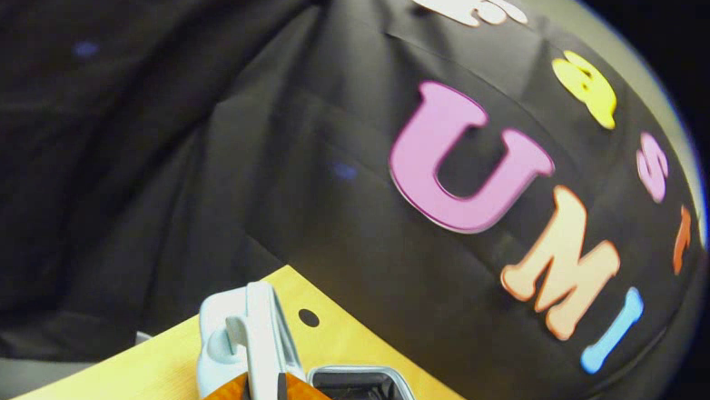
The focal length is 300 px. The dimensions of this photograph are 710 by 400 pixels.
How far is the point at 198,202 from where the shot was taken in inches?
26.19

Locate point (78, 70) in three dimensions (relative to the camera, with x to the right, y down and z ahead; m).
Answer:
(-0.404, -0.280, 0.265)

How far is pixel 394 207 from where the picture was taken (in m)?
0.627

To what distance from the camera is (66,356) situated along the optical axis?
39.8 centimetres

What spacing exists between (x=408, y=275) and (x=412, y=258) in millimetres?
43

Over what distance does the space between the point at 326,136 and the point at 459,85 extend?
342 millimetres

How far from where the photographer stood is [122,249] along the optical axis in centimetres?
55.8

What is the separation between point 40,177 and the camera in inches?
11.53

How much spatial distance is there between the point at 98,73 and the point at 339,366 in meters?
0.699

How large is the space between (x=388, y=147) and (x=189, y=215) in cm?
53.3

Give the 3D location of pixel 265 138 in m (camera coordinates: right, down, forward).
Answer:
(-0.209, -0.176, 0.677)

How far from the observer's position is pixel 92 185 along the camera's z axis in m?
0.424

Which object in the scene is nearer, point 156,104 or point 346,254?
point 156,104

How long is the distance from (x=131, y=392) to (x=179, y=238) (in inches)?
22.04

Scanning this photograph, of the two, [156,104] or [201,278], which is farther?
[201,278]

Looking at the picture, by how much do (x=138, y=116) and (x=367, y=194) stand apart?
0.520 metres

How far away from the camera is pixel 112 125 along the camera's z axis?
40.0cm

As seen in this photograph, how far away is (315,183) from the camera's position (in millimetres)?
659

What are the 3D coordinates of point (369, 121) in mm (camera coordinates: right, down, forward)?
(39, -197, 629)

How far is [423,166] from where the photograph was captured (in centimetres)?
60.8

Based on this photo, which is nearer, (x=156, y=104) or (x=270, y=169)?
(x=156, y=104)
